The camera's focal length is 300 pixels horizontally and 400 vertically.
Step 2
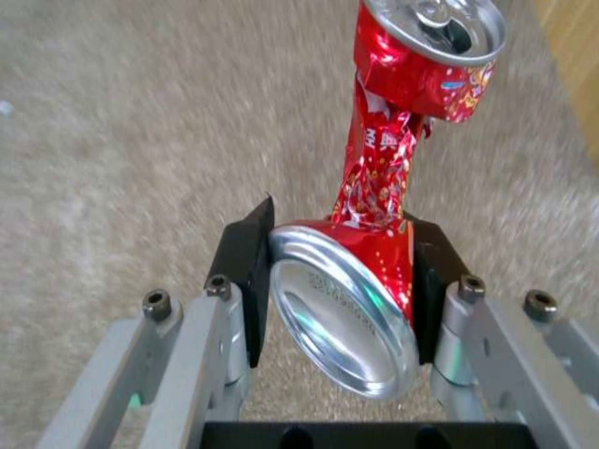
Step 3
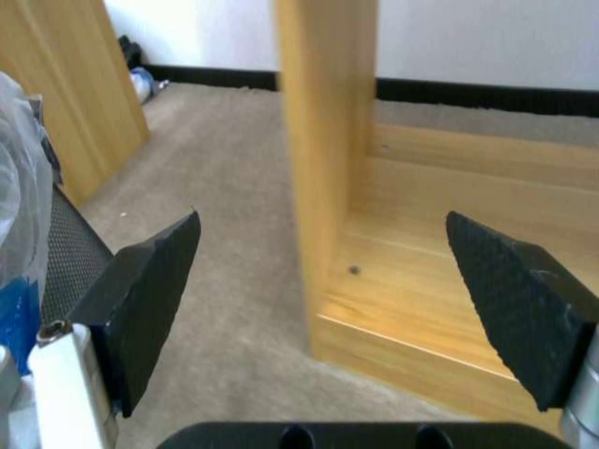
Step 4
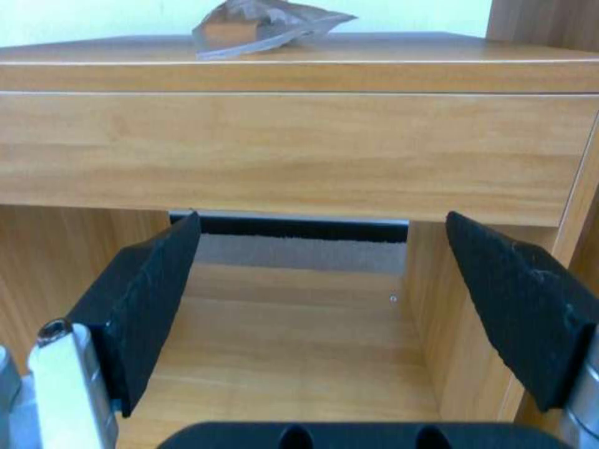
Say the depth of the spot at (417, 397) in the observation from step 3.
approximately 41.9 cm
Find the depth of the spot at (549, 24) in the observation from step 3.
approximately 66.6 cm
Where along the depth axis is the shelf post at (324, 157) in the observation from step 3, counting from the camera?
approximately 33.7 cm
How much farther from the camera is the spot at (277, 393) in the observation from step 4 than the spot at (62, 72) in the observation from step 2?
16.8 cm
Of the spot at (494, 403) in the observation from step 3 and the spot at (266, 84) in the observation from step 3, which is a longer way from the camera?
the spot at (266, 84) in the observation from step 3
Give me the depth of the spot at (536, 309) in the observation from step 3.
approximately 7.8 cm
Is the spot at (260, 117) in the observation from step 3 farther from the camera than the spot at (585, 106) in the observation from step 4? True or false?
true
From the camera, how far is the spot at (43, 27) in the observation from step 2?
approximately 36.8 cm
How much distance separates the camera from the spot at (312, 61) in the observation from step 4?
approximately 22.1 cm
